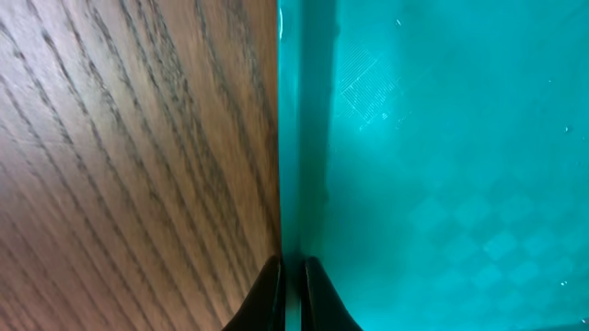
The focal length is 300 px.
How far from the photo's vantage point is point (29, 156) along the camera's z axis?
82mm

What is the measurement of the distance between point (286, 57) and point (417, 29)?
3.6 cm

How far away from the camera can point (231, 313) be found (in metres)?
0.118

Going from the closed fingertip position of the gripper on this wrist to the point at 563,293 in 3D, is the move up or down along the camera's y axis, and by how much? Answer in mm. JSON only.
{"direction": "down", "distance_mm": 20}

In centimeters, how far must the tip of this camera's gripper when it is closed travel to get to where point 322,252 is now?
1.4

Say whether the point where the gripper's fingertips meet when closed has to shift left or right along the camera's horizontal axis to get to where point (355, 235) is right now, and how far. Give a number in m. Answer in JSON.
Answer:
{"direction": "right", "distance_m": 0.022}

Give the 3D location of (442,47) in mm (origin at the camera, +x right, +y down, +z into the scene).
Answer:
(41, -32, 81)

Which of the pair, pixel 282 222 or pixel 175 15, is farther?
pixel 282 222

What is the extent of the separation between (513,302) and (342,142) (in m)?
0.106

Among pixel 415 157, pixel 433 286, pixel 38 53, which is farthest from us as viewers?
pixel 433 286

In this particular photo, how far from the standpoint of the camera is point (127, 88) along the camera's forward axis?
7.8cm

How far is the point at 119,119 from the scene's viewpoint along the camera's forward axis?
8.1 centimetres

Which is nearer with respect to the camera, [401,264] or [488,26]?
[488,26]

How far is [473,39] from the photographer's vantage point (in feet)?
0.267

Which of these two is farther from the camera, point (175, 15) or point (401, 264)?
point (401, 264)

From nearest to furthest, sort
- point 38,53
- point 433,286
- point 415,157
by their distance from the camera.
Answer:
point 38,53 < point 415,157 < point 433,286

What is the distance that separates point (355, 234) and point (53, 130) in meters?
0.095

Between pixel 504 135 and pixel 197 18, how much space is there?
0.096 m

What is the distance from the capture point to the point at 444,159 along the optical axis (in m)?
0.094

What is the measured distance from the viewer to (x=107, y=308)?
0.108 meters

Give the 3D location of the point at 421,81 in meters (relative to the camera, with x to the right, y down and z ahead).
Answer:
(0.037, -0.024, 0.085)

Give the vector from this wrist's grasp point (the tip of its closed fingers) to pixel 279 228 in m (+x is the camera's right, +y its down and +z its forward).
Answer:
(-0.004, -0.013, 0.008)

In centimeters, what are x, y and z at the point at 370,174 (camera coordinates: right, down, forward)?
(2.5, 0.3, 9.4)

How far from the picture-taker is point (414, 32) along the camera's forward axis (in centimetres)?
7.9

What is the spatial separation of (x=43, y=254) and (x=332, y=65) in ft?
0.353

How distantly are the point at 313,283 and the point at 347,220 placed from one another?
3.0cm

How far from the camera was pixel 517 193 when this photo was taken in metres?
0.102
